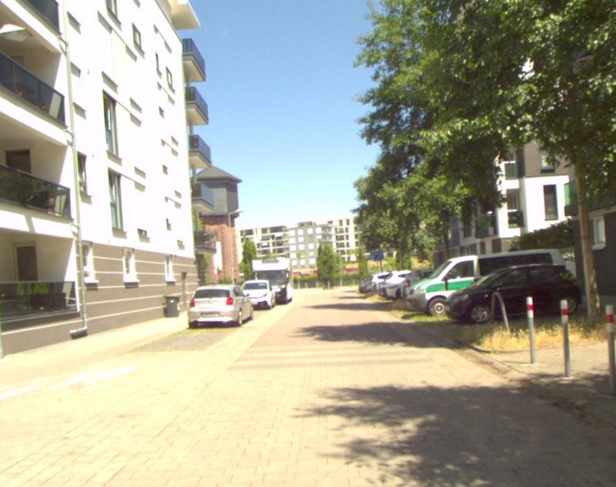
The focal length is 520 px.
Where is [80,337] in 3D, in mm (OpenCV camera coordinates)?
(-6888, 2898, 16103)

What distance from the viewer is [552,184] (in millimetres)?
30200

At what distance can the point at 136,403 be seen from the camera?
7309 millimetres

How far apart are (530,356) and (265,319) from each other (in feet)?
43.1

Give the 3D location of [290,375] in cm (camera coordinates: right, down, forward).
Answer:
(-29, 228, 884)

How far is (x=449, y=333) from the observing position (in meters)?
13.5

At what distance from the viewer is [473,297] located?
14182 mm

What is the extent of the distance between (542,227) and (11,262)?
26455 millimetres

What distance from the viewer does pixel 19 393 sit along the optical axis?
8.34 m

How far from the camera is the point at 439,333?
13.7 meters

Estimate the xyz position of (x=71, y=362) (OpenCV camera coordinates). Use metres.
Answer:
(-5.16, 2.64, 11.52)

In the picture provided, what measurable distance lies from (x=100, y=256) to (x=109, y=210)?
1.96 metres

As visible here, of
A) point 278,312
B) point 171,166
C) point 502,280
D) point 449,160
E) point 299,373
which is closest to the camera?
point 299,373

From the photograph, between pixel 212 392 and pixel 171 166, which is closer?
pixel 212 392

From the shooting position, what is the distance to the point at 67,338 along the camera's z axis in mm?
15182

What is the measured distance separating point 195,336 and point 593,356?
1076 cm

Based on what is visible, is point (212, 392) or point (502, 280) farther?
point (502, 280)

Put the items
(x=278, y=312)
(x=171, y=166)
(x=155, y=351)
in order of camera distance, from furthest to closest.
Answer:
1. (x=171, y=166)
2. (x=278, y=312)
3. (x=155, y=351)

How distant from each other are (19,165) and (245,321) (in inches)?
363

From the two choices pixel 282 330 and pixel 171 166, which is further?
pixel 171 166

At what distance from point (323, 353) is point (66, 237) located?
9150 millimetres

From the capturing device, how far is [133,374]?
9.51 m

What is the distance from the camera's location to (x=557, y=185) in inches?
1187
